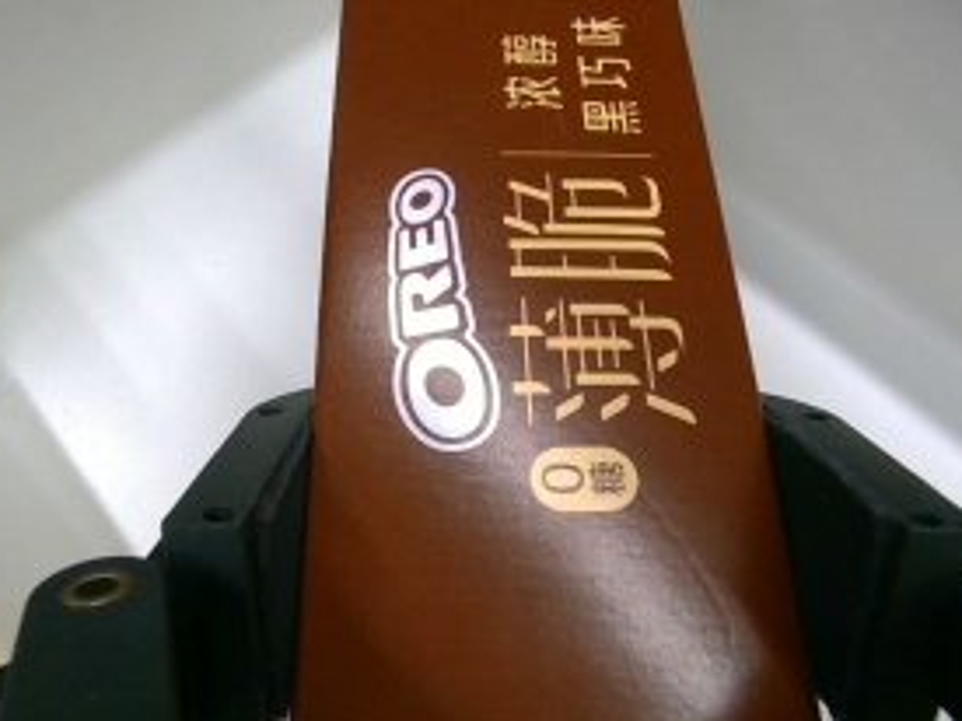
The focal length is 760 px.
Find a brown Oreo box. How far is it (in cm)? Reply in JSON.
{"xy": [554, 691], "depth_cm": 7.8}
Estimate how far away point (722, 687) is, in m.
0.078
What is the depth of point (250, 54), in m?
0.209
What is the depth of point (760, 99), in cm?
17.9
